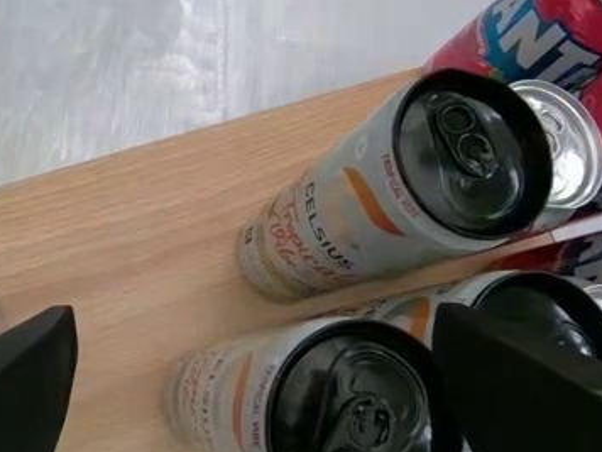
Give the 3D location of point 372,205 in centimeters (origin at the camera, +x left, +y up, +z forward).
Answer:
(-2.2, 0.6, 18.3)

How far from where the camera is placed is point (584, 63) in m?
0.29

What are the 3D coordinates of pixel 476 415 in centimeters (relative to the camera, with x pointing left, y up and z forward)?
(-2.9, -3.2, 9.7)

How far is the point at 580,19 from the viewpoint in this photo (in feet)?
0.92

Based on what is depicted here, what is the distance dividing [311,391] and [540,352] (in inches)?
2.76

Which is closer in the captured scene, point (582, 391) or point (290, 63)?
point (582, 391)

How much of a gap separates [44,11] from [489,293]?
1.059 ft

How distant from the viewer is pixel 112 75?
0.35m

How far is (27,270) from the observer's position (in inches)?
10.22

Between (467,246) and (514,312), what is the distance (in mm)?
24

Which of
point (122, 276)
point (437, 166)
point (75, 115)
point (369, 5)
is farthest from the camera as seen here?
point (369, 5)

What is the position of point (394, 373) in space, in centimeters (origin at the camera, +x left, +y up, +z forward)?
(-2.5, -4.0, 15.5)

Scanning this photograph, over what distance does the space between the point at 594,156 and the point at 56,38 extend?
0.31 metres

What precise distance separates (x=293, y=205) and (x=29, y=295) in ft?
0.47

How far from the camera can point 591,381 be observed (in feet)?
0.26

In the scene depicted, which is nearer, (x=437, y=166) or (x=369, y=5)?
(x=437, y=166)

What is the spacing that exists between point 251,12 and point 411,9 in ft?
0.44

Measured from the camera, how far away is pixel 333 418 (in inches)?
5.68

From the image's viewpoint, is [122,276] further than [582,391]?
Yes

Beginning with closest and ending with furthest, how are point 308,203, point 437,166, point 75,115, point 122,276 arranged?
point 437,166, point 308,203, point 122,276, point 75,115

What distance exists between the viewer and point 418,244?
0.18 m

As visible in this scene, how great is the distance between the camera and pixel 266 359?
0.15 m

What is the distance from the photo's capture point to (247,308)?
300 mm
